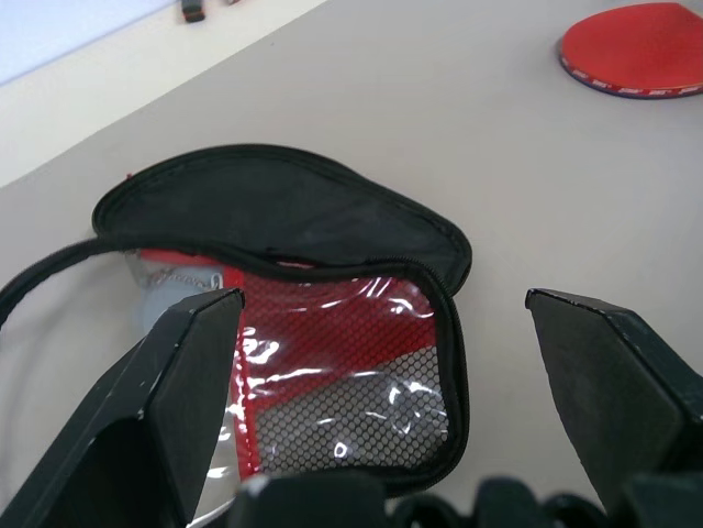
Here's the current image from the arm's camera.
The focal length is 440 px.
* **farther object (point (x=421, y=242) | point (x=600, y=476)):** Point (x=421, y=242).
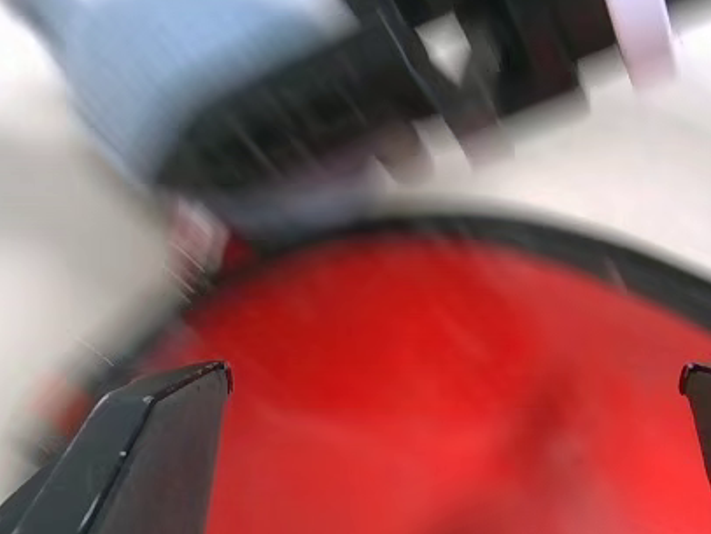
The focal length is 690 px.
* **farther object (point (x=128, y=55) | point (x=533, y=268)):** Point (x=533, y=268).
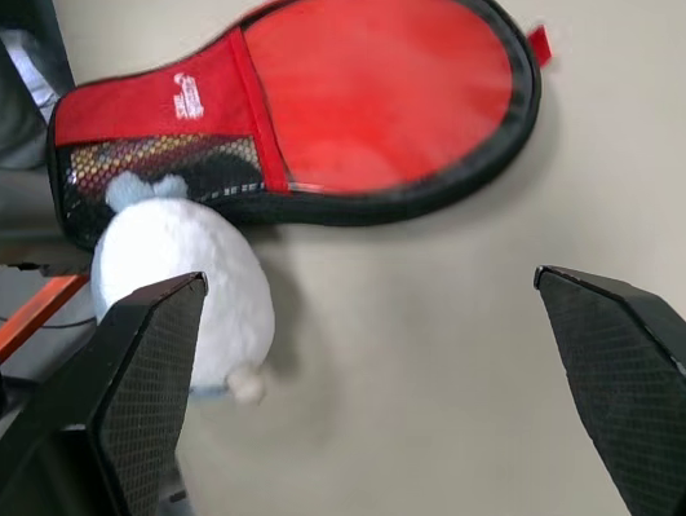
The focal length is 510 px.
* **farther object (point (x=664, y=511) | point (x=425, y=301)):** Point (x=425, y=301).
